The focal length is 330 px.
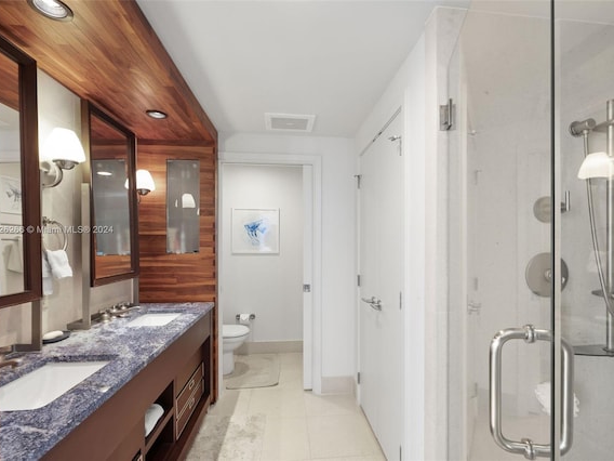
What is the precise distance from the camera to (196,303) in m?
2.73

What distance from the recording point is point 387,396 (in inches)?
80.3

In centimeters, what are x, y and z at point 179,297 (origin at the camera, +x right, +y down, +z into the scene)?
(-104, 54, 276)

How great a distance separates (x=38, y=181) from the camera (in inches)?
60.3

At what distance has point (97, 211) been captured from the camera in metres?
2.07

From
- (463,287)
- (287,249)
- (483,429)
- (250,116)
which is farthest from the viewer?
(287,249)

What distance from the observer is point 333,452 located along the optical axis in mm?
2165

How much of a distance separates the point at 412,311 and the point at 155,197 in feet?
7.19

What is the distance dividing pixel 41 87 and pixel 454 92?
1.93 meters

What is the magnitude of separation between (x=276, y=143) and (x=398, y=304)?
1.86m

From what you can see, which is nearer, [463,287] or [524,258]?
[524,258]

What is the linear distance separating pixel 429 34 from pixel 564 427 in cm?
147

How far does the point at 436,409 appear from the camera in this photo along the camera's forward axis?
4.60 ft

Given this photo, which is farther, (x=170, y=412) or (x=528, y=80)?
(x=170, y=412)

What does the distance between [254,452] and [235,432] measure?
0.29 meters

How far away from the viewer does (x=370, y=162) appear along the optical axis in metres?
2.49

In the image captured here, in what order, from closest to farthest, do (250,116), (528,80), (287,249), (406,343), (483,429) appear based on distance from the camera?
(528,80) → (483,429) → (406,343) → (250,116) → (287,249)

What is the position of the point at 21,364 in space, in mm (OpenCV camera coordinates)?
(-1180, 552, 1423)

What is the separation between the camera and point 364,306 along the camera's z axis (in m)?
2.65

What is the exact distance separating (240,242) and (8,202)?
8.72ft

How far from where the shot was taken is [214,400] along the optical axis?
9.33ft

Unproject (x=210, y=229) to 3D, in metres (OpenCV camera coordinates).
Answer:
(-0.80, -0.01, 2.80)
